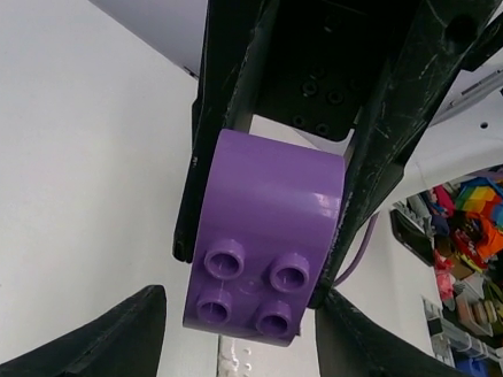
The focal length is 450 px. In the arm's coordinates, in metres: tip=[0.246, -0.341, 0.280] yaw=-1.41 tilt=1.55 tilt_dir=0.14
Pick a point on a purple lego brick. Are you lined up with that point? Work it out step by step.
Purple lego brick: at (272, 193)
Going straight down, the gripper lands at: (237, 295)
Error right in the image ~ -0.028 m (measured in the arm's xy plane; from this camera angle, the point appears right of the landing spot)
Error up in the image ~ -0.005 m (measured in the arm's xy plane; from this camera angle, the point appears above the landing spot)
Image right, in the arm's axes = (cos(yaw), sin(yaw)) = (cos(-1.41), sin(-1.41)) = (0.160, -0.987)
Image up, in the arm's axes = (-sin(yaw), cos(yaw)) = (0.987, 0.160)
Move = error right * image right + error up * image up = -0.028 * (0.160, -0.987) + (-0.005) * (0.987, 0.160) = (-0.009, 0.027) m
New position = tip + move = (0.246, -0.341) + (-0.009, 0.027) = (0.237, -0.314) m
Length of the move = sqrt((-0.009)**2 + 0.027**2) = 0.028 m
Lined up (within 0.02 m)? 0.028 >= 0.02, so no
